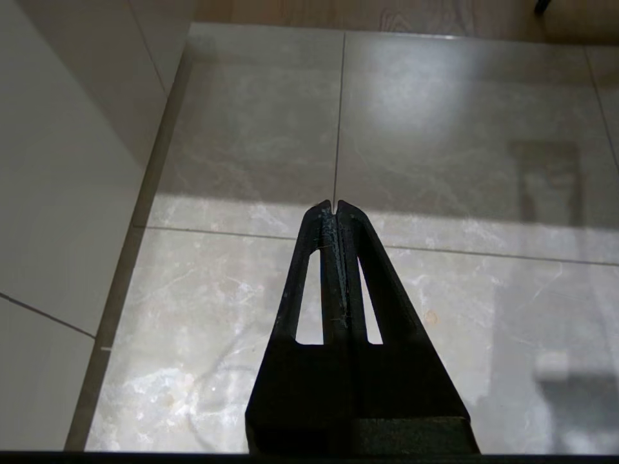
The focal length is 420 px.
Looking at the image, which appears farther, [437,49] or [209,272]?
[437,49]

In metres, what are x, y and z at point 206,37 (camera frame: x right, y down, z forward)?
(-0.272, -0.513, 1.099)

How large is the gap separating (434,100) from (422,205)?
0.965 feet

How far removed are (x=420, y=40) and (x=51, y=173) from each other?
0.951 meters

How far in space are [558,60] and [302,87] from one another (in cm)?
65.5

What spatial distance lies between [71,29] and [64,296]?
341 millimetres

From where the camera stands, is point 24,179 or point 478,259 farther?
point 478,259

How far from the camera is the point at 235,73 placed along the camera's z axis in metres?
1.038

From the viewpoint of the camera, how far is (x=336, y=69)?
1043mm

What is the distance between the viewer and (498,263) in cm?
81.8

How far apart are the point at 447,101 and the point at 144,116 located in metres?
0.683

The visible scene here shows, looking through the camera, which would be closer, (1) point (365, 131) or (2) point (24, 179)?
(2) point (24, 179)

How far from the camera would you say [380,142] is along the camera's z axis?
3.093 ft

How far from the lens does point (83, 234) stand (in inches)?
22.76

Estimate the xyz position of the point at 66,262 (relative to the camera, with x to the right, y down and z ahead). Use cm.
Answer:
(-32.2, 4.1, 54.1)

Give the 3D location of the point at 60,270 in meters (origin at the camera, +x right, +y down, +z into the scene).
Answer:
(-0.322, 0.051, 0.529)

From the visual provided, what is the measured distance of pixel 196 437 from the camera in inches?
26.32

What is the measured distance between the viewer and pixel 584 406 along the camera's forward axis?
0.706 metres

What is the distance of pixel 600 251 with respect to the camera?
2.736ft

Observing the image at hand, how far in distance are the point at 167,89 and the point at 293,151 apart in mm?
291

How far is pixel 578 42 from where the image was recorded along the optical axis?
110.7 centimetres

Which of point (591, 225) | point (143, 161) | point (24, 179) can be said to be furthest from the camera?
point (591, 225)

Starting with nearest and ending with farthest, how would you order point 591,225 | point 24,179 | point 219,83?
1. point 24,179
2. point 591,225
3. point 219,83
